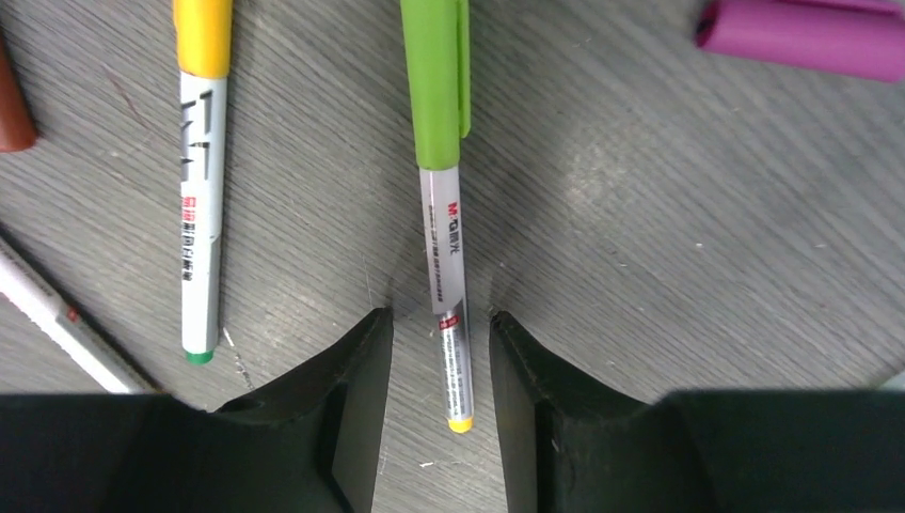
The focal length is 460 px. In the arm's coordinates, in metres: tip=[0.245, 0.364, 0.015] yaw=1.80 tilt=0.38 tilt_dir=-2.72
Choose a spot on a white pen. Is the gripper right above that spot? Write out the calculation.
White pen: at (27, 289)
Where the gripper would land: (437, 318)
Offset right in the picture: about -0.134 m
Offset up in the picture: about 0.009 m
Picture right, in the arm's axes = (cos(yaw), sin(yaw)) = (cos(1.80), sin(1.80)) = (-0.227, 0.974)
Picture up, in the arm's axes = (-sin(yaw), cos(yaw)) = (-0.974, -0.227)
Move = offset right * picture right + offset up * picture up = -0.134 * (-0.227, 0.974) + 0.009 * (-0.974, -0.227) = (0.022, -0.133) m
New position = tip + move = (0.245, 0.364) + (0.022, -0.133) = (0.267, 0.231) m
Distance to move = sqrt(0.022^2 + (-0.133)^2) = 0.135 m
Lined up (within 0.02 m)? 0.135 >= 0.02, so no
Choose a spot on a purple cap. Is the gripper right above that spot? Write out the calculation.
Purple cap: at (837, 36)
Where the gripper would land: (437, 318)
Offset right in the picture: about 0.084 m
Offset up in the picture: about 0.082 m
Picture right, in the arm's axes = (cos(yaw), sin(yaw)) = (cos(1.80), sin(1.80)) = (-0.227, 0.974)
Picture up, in the arm's axes = (-sin(yaw), cos(yaw)) = (-0.974, -0.227)
Move = offset right * picture right + offset up * picture up = 0.084 * (-0.227, 0.974) + 0.082 * (-0.974, -0.227) = (-0.099, 0.063) m
New position = tip + move = (0.245, 0.364) + (-0.099, 0.063) = (0.146, 0.427) m
Distance to move = sqrt((-0.099)^2 + 0.063^2) = 0.117 m
Lined up (within 0.02 m)? 0.117 >= 0.02, so no
